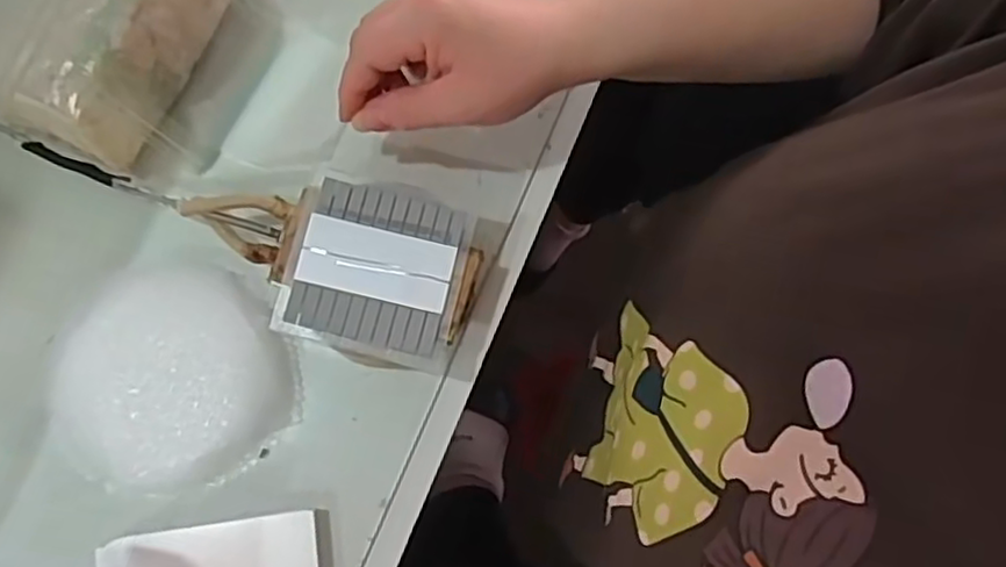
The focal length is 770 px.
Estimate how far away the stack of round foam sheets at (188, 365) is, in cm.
40.6
